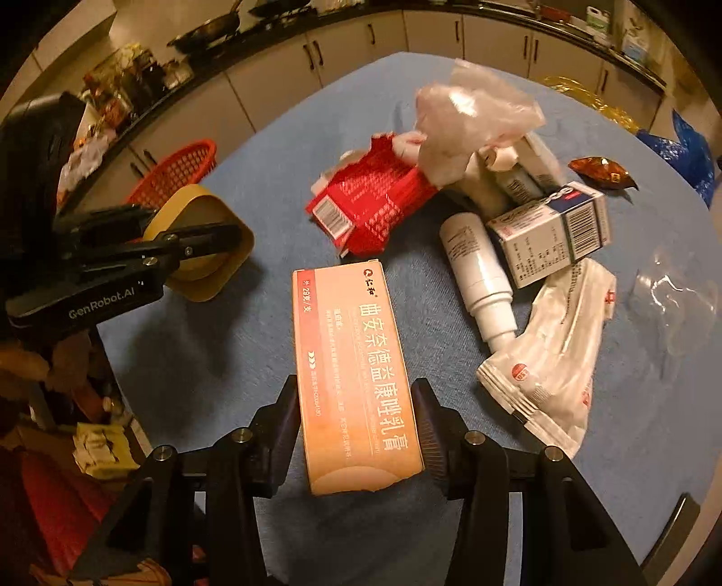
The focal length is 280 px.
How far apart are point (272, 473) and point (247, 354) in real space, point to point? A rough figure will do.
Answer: 12 cm
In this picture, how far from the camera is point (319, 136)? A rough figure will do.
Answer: 26 cm
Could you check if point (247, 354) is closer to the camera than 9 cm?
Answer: no
